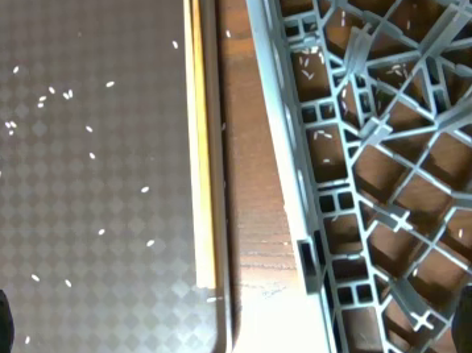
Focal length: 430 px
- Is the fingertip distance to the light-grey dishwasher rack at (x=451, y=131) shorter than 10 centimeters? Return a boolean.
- false
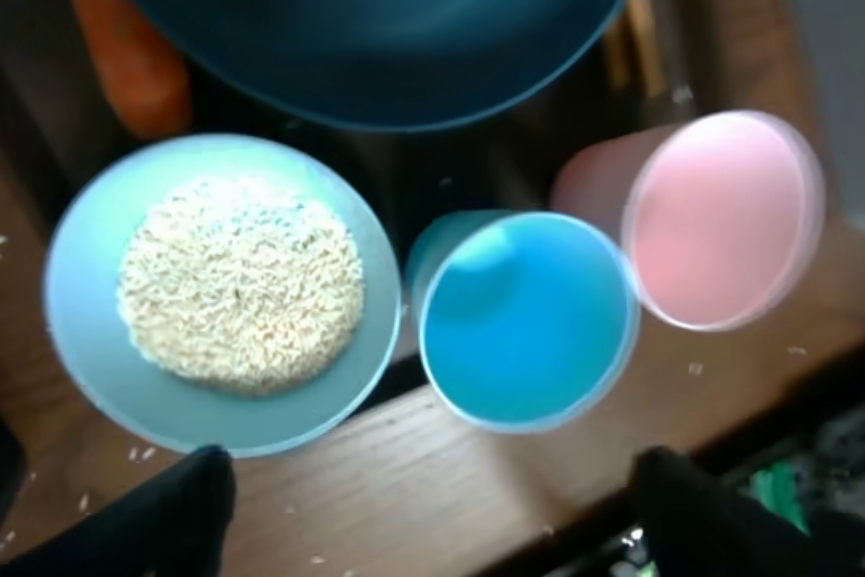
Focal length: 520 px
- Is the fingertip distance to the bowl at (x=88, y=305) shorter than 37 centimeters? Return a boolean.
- true
